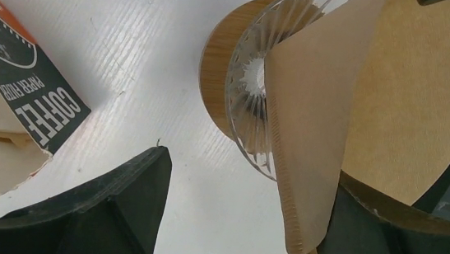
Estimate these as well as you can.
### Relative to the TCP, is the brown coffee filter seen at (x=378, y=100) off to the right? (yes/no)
Yes

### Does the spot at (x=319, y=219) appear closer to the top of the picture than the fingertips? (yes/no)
No

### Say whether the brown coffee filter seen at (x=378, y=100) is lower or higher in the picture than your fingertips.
Higher

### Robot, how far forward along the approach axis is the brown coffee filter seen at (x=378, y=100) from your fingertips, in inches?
0.6

